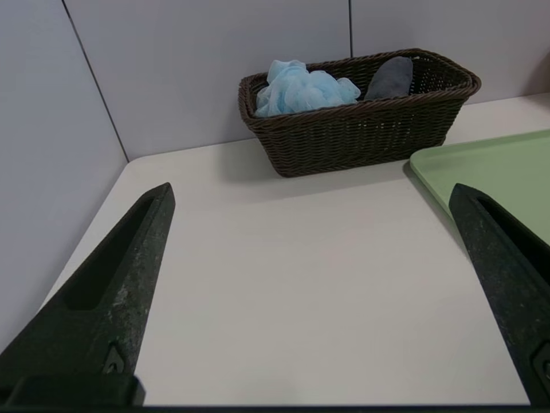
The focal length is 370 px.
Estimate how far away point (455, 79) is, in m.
0.479
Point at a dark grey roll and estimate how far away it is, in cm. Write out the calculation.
Position in the image: (391, 79)
Endpoints: (372, 78), (412, 78)
Size in pixels = 412 - 372 = 40 px
Physical size ≈ 5.5 cm
Distance from the camera = focal length × physical size / size in pixels = 370 × 5.5 / 40 = 50.9 cm
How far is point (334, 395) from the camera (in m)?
0.254
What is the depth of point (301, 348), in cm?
28.8
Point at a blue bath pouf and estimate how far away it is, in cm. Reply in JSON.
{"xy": [300, 90], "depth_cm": 45.9}
